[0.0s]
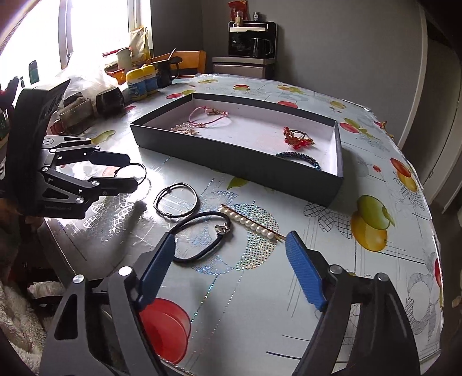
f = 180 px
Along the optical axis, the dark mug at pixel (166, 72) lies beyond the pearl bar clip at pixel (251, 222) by 40.4 centimetres.
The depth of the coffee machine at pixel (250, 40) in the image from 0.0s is 101.8 centimetres.
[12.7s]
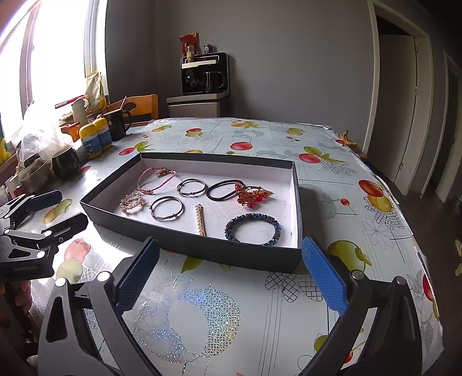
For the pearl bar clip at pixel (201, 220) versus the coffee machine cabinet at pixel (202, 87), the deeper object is the coffee machine cabinet.
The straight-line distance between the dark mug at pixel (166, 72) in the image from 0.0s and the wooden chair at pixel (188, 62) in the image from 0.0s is 28.2 centimetres.
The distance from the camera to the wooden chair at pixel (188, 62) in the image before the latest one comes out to 74.5 centimetres.
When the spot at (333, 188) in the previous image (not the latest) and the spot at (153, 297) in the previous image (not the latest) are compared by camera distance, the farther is the spot at (333, 188) in the previous image (not the latest).
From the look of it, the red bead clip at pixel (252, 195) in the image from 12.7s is 24.0 centimetres from the camera.
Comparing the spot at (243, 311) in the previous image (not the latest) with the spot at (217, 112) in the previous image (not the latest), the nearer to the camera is the spot at (243, 311) in the previous image (not the latest).
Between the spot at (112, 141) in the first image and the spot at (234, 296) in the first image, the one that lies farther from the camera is the spot at (112, 141) in the first image.
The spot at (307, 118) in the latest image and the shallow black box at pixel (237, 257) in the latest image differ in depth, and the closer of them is the shallow black box at pixel (237, 257) in the latest image.
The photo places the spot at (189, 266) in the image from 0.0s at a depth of 12.9 centimetres.
